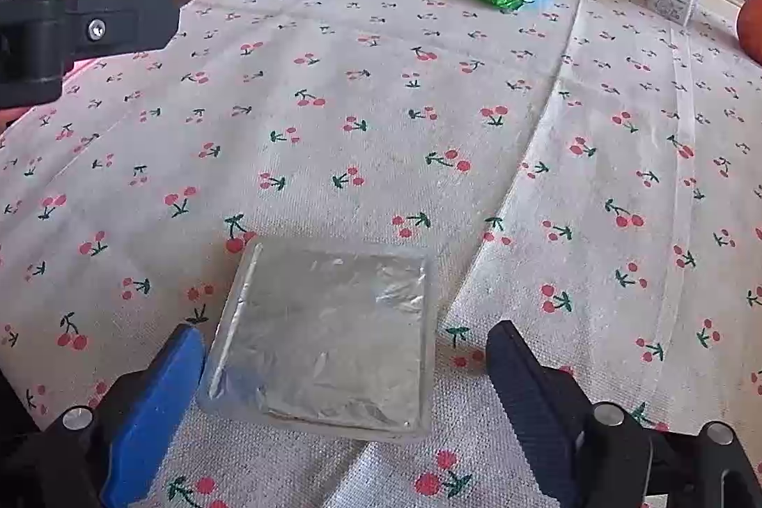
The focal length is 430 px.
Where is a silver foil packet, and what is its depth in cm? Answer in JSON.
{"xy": [326, 338], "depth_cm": 11.6}
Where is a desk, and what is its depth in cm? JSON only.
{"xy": [556, 173], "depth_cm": 16.5}
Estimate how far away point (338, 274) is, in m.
0.132
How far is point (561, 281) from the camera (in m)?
0.132
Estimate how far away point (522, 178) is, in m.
0.164
